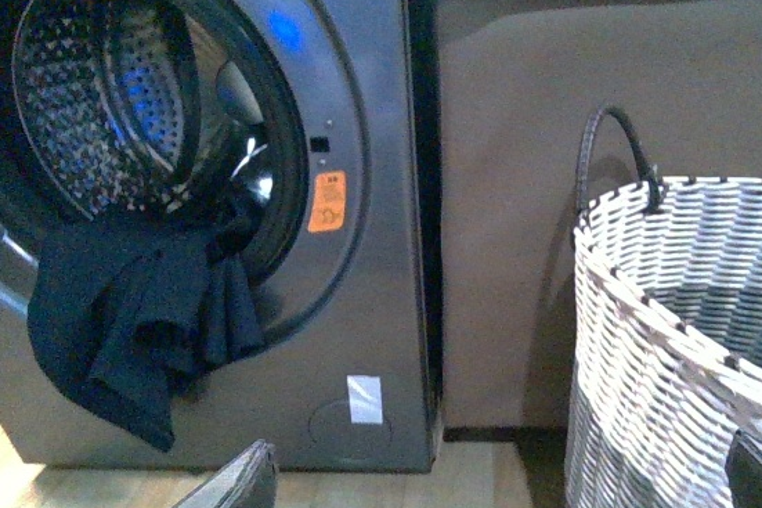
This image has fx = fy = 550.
The left/right gap between the gripper fingers and the woven grey-and-white basket at (719, 402) measures 13.4 centimeters to the right.
Counting only the direction the gripper points, the woven grey-and-white basket at (719, 402) is ahead of the jaw tips by 15.0 centimeters.
